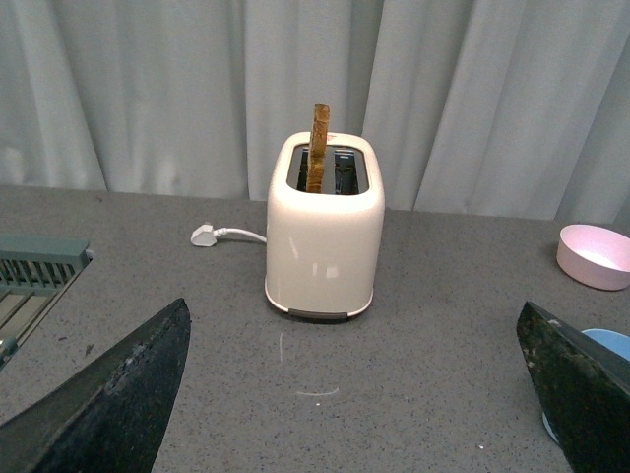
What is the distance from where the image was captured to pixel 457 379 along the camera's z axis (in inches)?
16.61

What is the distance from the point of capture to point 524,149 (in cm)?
65.4

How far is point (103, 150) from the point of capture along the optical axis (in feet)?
2.31

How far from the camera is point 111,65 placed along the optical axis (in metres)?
0.62

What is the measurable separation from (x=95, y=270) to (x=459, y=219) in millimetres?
597

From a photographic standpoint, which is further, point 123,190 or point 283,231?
point 123,190

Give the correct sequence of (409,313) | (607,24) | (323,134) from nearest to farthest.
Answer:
(323,134)
(409,313)
(607,24)

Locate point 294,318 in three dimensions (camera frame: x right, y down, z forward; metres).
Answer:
(-0.024, 0.093, 0.481)

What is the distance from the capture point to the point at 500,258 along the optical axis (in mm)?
616

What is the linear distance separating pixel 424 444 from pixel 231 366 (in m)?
0.21

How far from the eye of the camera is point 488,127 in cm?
62.8

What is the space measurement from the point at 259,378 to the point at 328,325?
108 mm

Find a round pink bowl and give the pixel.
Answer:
(596,256)

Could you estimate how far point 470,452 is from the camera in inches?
14.05

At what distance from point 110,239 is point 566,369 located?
2.104ft

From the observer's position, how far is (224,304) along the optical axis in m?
0.50

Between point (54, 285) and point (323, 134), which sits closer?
point (323, 134)

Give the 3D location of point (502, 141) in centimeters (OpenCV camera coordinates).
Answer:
(31.4, -16.8, 65.2)
